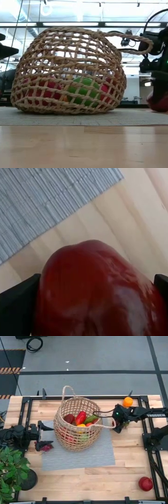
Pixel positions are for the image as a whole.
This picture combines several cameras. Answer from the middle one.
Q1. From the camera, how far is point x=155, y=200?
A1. 14.4 centimeters

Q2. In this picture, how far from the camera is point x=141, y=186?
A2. 14.3 centimeters

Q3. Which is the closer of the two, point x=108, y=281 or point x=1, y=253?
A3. point x=108, y=281

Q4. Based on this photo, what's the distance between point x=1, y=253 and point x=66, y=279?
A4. 8.0 centimeters

